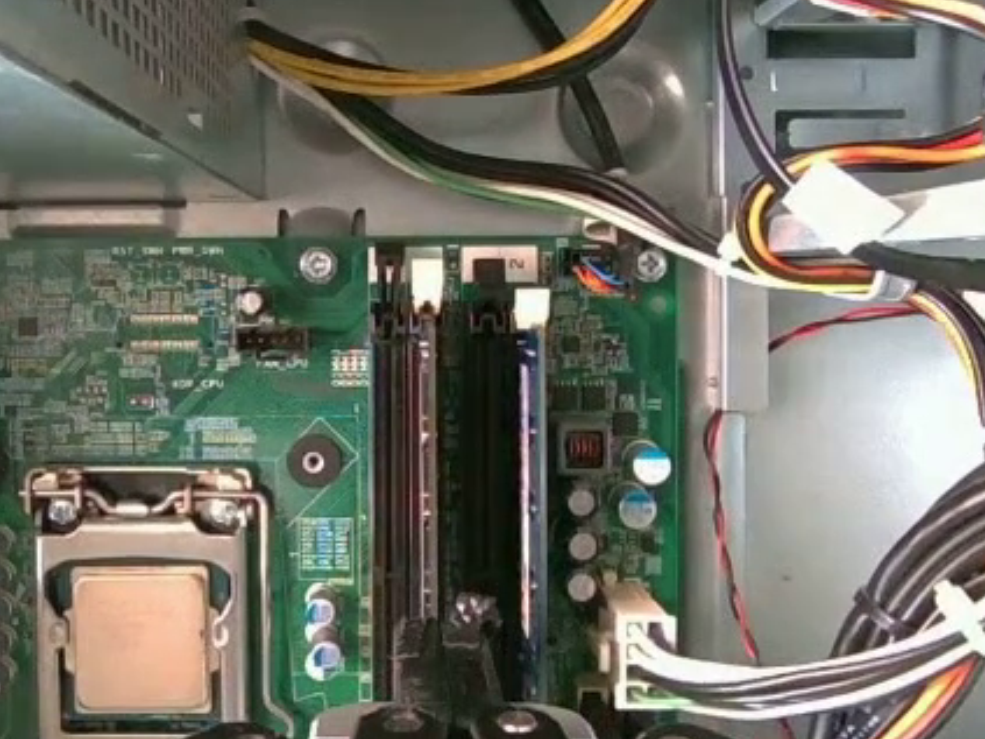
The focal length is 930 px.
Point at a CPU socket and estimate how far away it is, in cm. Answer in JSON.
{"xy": [143, 623], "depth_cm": 19.9}
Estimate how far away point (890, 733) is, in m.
0.152
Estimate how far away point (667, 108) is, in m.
0.211
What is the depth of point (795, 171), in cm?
15.2
